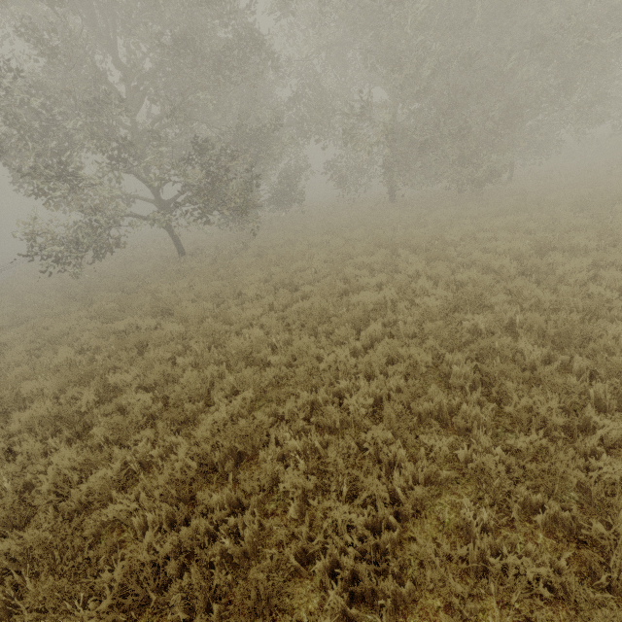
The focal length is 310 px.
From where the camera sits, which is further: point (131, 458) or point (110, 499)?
point (131, 458)

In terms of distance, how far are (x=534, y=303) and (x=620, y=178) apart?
13533 mm

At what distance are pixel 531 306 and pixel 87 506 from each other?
8.49 metres

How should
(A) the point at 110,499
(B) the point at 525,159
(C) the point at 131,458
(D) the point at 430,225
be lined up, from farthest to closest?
(B) the point at 525,159 > (D) the point at 430,225 > (C) the point at 131,458 > (A) the point at 110,499

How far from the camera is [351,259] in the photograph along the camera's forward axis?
1123 centimetres

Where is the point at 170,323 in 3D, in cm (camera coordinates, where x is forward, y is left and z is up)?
(889, 401, -35)

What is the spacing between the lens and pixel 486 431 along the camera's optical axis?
4.07m

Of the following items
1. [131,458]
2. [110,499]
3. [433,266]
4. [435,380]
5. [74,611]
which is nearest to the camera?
[74,611]

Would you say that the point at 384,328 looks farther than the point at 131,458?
Yes

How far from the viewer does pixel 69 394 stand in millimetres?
6344

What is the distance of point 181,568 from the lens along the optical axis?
127 inches

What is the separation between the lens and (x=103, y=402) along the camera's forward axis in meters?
6.40

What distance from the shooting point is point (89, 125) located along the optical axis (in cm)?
1197

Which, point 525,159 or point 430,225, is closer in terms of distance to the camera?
point 430,225

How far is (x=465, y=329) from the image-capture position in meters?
5.59

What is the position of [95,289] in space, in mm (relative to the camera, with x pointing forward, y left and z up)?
(15188, 10513, 1068)

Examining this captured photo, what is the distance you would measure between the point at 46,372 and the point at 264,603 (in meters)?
8.03

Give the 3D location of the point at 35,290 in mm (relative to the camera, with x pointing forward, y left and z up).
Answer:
(16828, 14909, 1131)

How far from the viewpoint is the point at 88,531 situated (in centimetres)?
382

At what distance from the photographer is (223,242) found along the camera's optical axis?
20.1 metres

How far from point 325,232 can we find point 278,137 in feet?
32.0

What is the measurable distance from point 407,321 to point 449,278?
8.07ft
